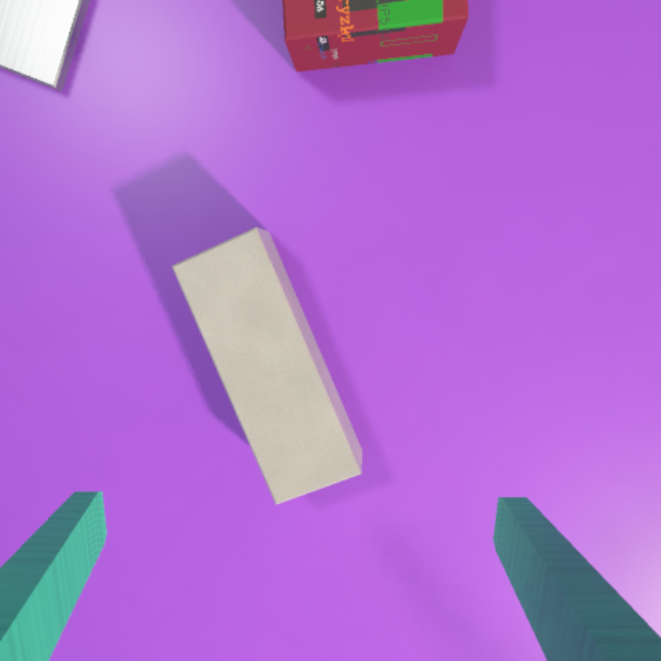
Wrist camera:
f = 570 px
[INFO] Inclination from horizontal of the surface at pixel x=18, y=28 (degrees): 0°
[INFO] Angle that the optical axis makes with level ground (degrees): 83°
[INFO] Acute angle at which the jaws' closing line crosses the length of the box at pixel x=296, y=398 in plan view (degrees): 66°
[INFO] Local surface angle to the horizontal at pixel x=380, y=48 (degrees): 90°
